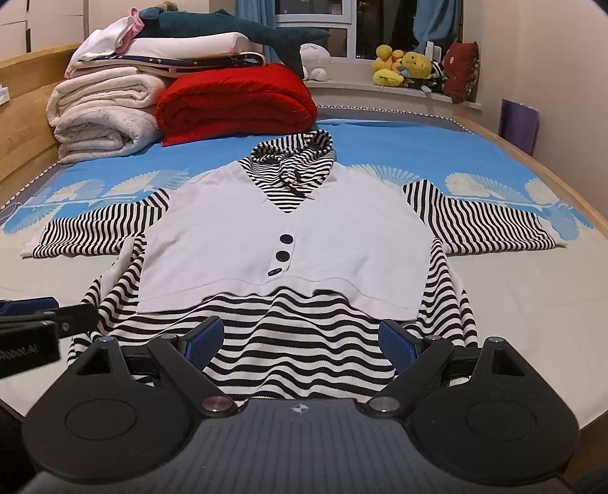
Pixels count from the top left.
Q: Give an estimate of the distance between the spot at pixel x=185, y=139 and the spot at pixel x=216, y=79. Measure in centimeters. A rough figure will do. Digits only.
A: 25
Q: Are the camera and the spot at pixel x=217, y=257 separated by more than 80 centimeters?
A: no
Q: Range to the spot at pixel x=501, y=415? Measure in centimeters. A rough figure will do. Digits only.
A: 5
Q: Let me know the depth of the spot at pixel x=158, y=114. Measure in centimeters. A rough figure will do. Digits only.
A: 82
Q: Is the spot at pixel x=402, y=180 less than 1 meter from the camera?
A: yes
